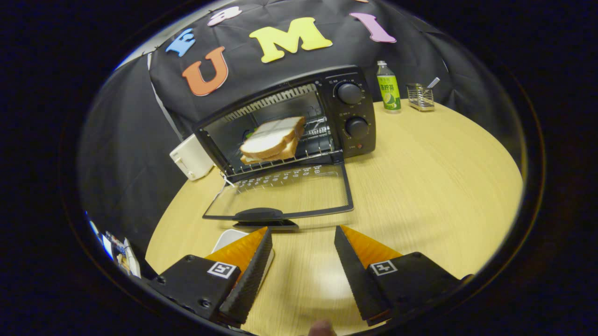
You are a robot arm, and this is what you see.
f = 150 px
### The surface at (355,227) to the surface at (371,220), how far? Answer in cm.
Roughly 2.2 cm.

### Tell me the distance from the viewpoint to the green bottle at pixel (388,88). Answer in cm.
Roughly 33.7 cm.

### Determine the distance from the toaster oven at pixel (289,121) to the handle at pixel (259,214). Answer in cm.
Roughly 21.0 cm.

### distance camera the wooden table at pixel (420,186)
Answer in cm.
Roughly 17.3 cm.

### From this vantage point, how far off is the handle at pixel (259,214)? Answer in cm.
Roughly 19.4 cm.

